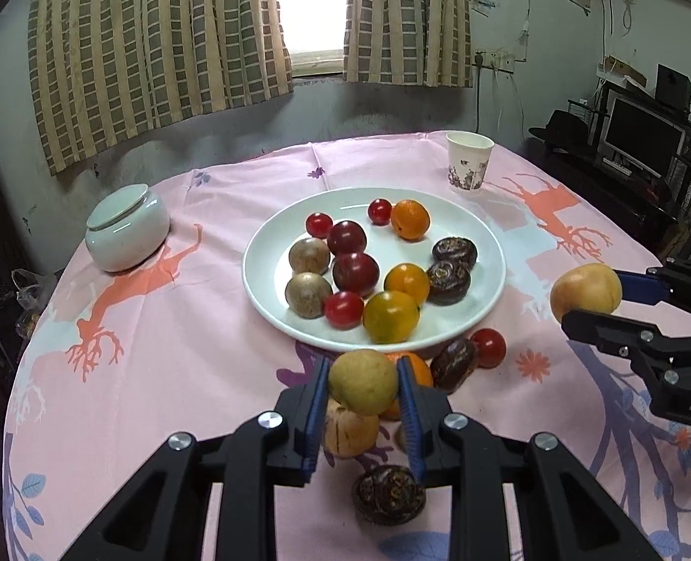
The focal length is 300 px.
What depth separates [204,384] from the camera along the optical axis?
21.9 centimetres

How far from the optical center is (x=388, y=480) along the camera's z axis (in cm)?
14.6

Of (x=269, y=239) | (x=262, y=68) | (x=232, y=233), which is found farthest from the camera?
(x=262, y=68)

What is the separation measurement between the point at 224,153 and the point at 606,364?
111.0 centimetres

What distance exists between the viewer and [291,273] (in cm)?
30.2

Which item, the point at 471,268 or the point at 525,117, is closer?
the point at 471,268

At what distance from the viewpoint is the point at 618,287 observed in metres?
0.11

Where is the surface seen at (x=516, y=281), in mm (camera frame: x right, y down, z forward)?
(179, 0, 283)

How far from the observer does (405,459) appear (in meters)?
0.17

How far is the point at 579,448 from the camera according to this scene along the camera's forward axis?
0.15m

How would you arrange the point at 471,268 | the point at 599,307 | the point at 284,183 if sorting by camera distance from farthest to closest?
the point at 284,183
the point at 471,268
the point at 599,307

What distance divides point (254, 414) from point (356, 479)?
87 mm

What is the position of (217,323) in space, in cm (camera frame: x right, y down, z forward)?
(-12.1, 4.0, 26.6)

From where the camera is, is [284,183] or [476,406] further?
[284,183]

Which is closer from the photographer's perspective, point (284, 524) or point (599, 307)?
point (599, 307)

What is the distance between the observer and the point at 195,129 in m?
0.83

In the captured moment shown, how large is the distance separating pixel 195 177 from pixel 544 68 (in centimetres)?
147.8

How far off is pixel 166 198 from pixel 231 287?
314 mm

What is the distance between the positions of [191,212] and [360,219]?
0.27 metres

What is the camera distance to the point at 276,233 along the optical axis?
1.085ft

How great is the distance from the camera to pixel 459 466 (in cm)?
5.9

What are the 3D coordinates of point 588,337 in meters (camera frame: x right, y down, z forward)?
(0.119, 0.027, 0.111)

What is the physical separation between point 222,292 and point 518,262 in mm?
325
